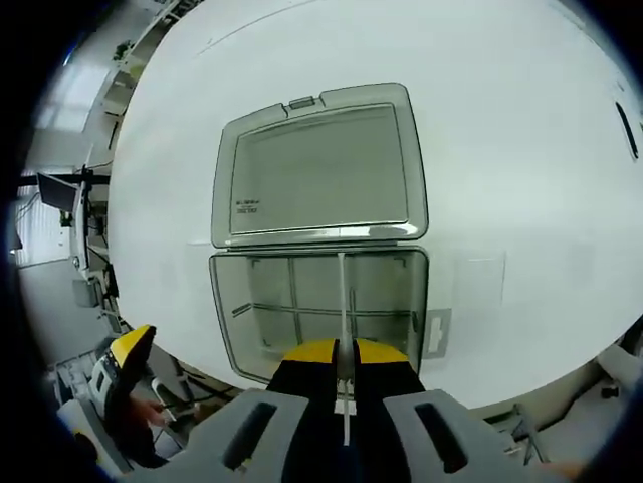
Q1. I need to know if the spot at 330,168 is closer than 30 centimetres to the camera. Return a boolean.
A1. true

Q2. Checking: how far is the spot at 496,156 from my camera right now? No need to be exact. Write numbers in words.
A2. thirteen centimetres

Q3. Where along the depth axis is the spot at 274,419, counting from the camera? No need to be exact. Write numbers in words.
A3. five centimetres

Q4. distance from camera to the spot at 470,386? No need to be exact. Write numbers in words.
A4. fifteen centimetres

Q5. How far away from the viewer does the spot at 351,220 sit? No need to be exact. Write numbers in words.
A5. fourteen centimetres

